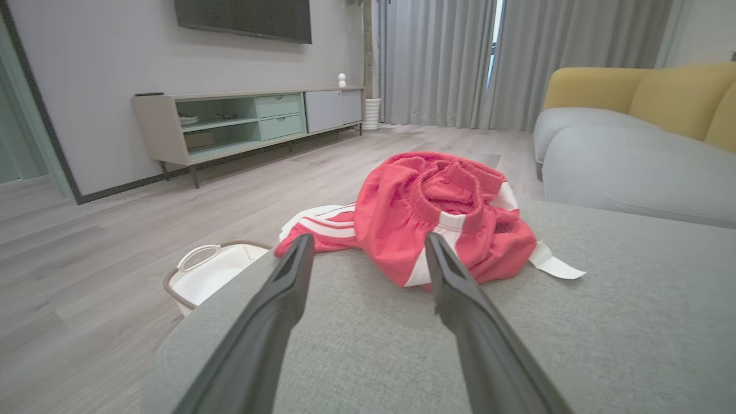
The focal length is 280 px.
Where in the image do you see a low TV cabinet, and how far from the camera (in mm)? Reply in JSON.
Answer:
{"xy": [247, 121], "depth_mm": 1833}

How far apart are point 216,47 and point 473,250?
7.505 ft

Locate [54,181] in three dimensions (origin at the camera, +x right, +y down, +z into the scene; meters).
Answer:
(-1.658, -0.203, 1.405)

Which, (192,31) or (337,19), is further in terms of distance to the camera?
(337,19)

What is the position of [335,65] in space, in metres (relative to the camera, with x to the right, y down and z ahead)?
(-0.344, -1.627, 2.950)

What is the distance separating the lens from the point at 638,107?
1.903 meters

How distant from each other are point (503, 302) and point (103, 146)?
200.5 centimetres

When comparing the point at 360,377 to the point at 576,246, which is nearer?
the point at 360,377

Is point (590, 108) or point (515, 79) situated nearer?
point (590, 108)

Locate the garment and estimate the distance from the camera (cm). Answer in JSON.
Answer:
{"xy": [437, 213], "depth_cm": 24.8}

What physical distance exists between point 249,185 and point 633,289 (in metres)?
1.719

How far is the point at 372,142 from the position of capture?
272.9 centimetres

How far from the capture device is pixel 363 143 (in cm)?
268.4

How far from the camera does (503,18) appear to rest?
115.20 inches

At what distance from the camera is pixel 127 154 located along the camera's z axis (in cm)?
155.6

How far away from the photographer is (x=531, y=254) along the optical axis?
0.934 ft

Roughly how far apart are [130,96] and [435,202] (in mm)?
1952

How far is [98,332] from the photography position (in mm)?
686

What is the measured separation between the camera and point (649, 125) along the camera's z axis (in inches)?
56.49
